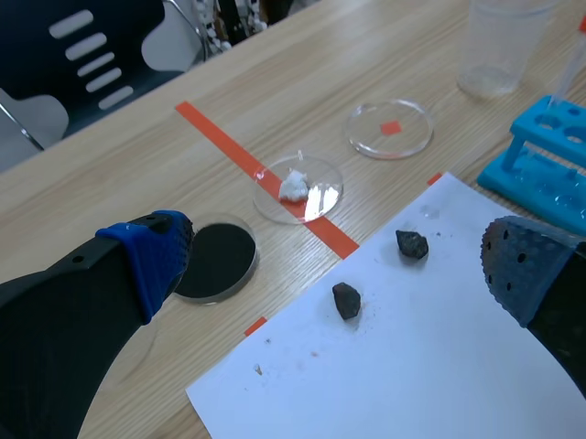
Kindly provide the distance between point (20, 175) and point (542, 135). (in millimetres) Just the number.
556
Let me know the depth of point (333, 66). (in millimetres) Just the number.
487
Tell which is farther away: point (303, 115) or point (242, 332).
point (303, 115)
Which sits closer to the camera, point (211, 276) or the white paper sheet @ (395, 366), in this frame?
white paper sheet @ (395, 366)
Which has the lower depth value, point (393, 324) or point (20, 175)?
point (393, 324)
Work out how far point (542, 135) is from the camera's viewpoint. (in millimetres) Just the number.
266
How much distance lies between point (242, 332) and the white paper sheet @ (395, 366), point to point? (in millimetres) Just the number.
119
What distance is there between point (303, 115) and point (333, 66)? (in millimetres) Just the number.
107
